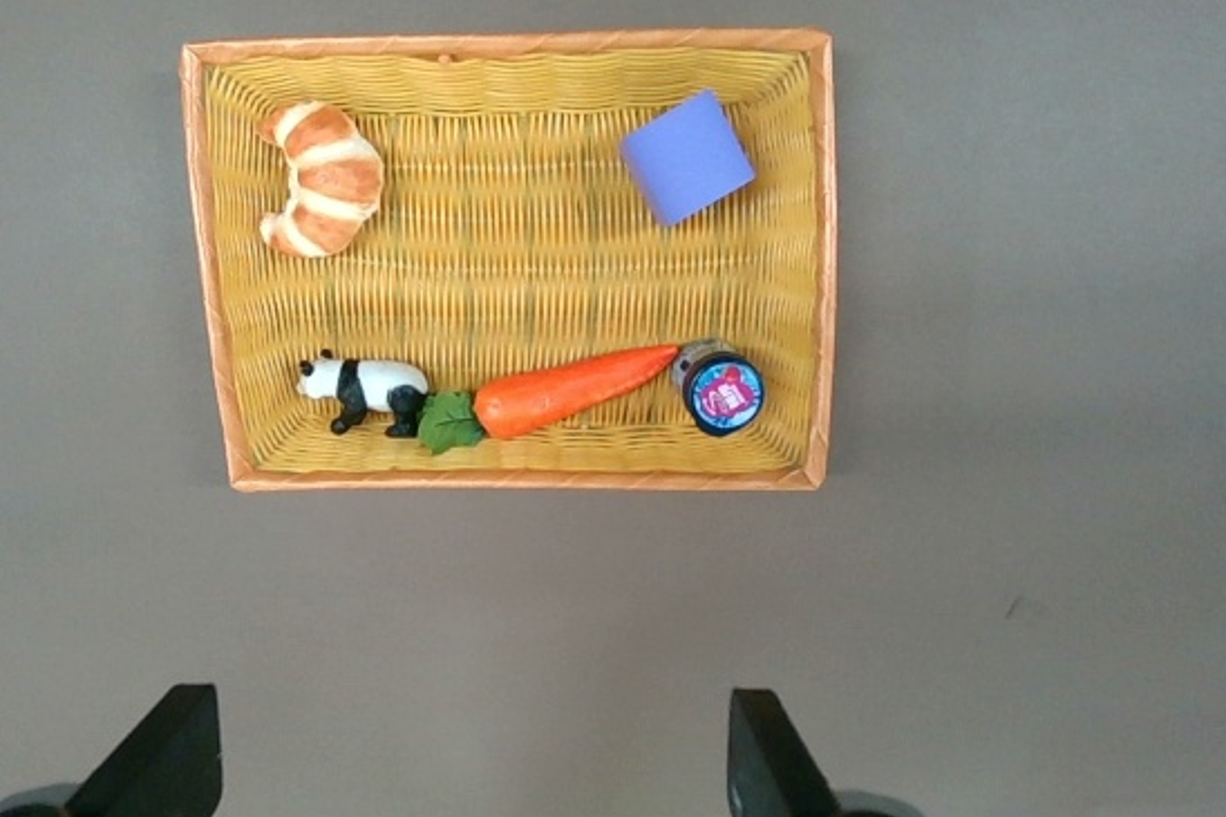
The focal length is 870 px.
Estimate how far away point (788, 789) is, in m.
0.12
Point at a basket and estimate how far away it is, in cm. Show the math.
Location: (513, 251)
Edges: (202, 271), (835, 256)
Apparent span = √((835 - 202)² + (271 - 256)²) = 633 px
Real span ≈ 39.7 cm
Distance = focal length · real span / apparent span = 870 · 39.7 / 633 = 54.6 cm
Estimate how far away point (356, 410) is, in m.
0.60
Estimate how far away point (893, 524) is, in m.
0.63
